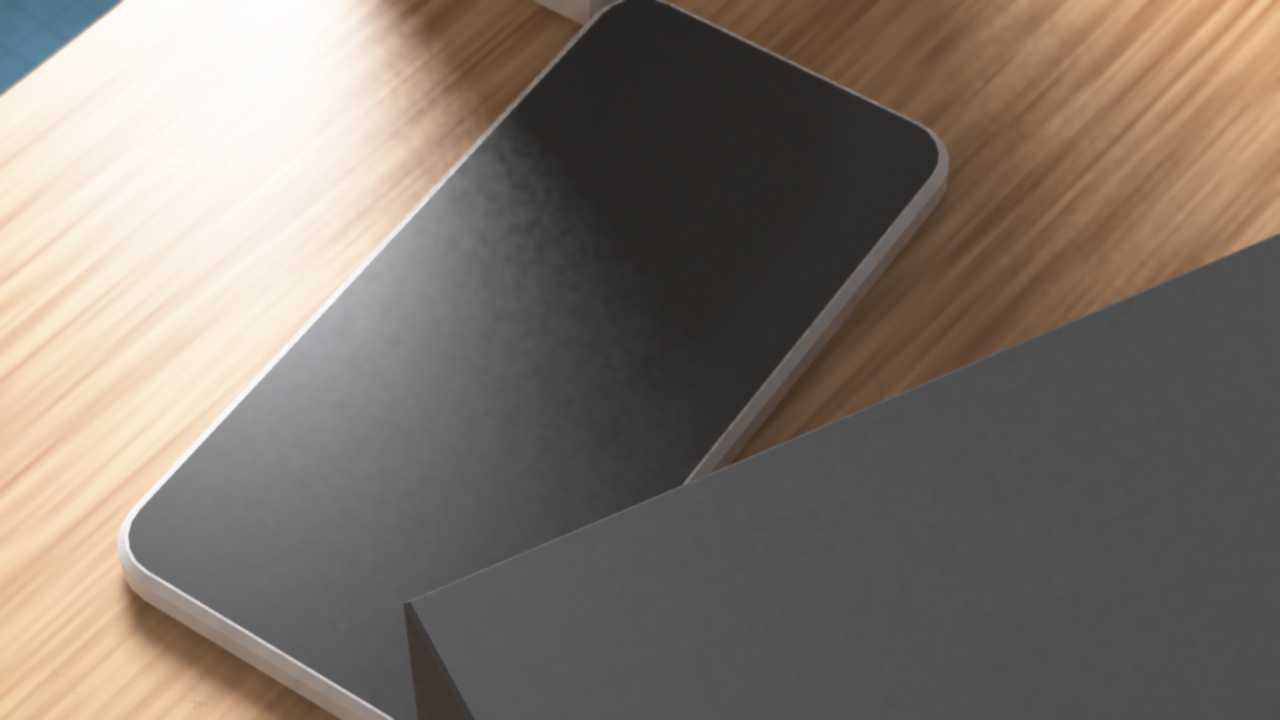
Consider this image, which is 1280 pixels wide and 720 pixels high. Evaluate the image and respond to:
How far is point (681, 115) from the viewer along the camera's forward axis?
1.817 ft

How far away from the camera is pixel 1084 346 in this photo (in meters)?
0.439

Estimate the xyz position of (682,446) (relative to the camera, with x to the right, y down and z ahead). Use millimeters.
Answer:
(7, 15, 508)

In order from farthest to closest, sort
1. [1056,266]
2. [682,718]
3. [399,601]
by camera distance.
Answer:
[1056,266], [399,601], [682,718]

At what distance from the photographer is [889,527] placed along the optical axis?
0.420 metres

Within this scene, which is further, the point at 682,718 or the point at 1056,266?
the point at 1056,266

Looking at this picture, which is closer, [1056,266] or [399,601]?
[399,601]

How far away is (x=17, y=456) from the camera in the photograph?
0.518 meters

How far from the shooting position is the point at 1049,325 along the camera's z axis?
53.4cm

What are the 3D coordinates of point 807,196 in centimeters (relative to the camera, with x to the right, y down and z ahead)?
(3.0, -3.0, 54.2)

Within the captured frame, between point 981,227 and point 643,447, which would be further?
point 981,227

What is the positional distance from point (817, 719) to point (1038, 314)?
153mm

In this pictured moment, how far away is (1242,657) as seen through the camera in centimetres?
40.7

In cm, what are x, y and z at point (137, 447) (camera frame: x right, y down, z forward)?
(-8.7, 1.5, 51.9)

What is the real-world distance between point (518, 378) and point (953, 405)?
0.353 ft

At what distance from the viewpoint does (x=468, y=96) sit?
0.568 meters

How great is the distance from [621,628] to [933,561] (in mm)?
45

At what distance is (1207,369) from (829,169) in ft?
0.410

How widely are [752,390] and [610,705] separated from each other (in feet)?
0.401

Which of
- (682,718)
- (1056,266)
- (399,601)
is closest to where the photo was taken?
(682,718)

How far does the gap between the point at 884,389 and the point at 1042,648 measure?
123mm

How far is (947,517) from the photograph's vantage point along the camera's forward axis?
0.421m

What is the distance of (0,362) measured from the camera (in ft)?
1.740
